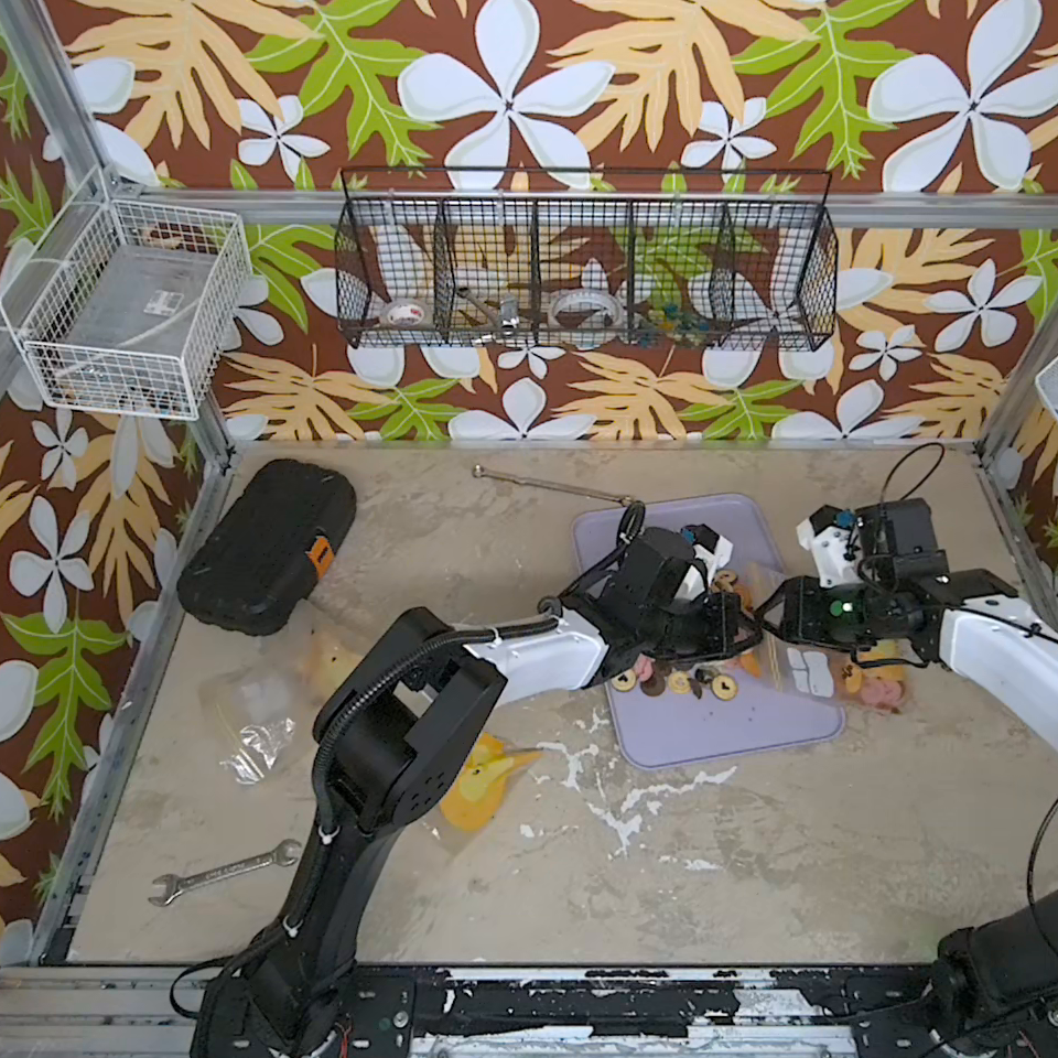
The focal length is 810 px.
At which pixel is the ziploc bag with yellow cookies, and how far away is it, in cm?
(241, 702), 93.5 cm
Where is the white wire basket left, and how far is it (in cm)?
(127, 308), 87.0 cm
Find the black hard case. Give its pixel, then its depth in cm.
(277, 538), 103.8 cm
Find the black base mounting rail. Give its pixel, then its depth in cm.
(892, 1014), 75.5 cm
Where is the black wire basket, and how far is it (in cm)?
(701, 259), 98.8 cm
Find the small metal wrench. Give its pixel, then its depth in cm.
(176, 883), 82.7 cm
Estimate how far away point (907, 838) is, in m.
0.87
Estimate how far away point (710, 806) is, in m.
0.89
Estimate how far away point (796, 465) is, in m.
1.21
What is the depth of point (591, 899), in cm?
82.9
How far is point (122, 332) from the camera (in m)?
0.84
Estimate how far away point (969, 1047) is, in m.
0.70
